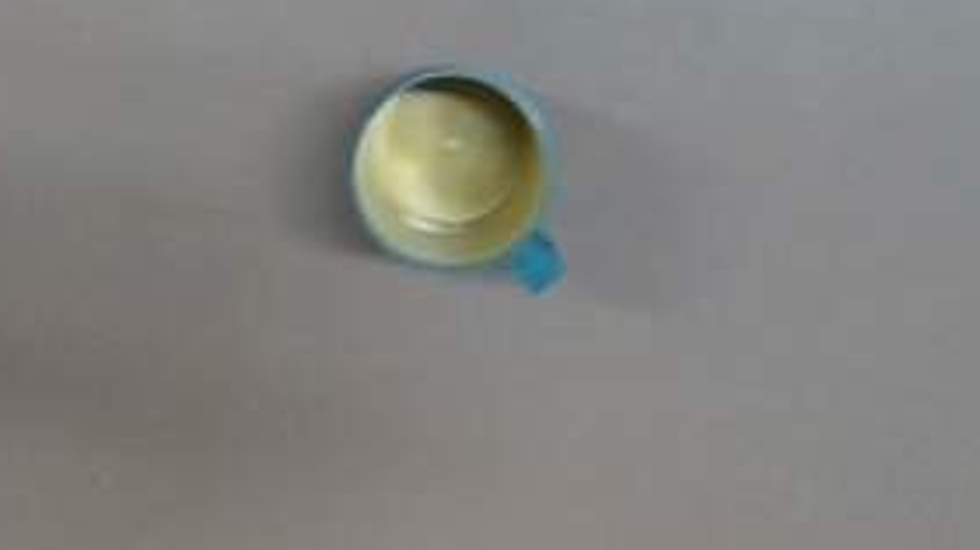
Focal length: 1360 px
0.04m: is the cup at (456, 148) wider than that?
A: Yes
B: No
A
